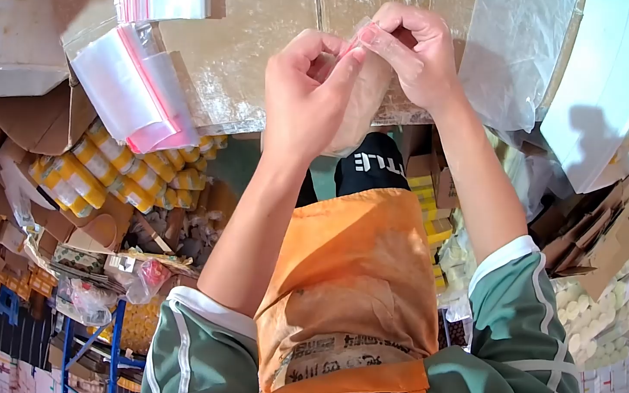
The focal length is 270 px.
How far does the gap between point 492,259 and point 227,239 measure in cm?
31.8

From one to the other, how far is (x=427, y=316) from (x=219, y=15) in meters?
0.571

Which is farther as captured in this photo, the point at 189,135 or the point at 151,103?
the point at 189,135

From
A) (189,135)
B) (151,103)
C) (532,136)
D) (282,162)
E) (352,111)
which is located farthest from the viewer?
(532,136)

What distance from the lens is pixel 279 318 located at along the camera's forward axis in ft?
1.424

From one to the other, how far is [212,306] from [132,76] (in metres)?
0.359

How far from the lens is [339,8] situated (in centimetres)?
27.9

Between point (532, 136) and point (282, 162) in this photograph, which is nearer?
point (282, 162)

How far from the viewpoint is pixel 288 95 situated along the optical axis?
19.0 cm

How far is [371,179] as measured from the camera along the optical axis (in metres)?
0.531

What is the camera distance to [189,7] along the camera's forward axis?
0.823ft

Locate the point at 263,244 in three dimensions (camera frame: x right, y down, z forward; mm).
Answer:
(-49, 47, 250)

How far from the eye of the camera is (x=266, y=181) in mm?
217

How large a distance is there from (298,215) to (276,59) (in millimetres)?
347

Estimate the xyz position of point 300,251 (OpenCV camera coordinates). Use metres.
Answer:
(-0.024, 0.097, 0.461)

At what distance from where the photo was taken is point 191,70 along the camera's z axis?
34.2 centimetres

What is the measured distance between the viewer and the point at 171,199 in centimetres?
104.9

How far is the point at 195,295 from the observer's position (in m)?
0.269

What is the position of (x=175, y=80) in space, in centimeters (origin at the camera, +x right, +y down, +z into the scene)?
(-22.1, -17.5, 34.7)

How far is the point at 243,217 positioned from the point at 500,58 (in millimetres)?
445

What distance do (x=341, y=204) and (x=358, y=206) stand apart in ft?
0.107

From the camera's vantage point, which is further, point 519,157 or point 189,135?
point 519,157

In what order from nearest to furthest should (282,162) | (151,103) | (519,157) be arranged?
(282,162)
(151,103)
(519,157)
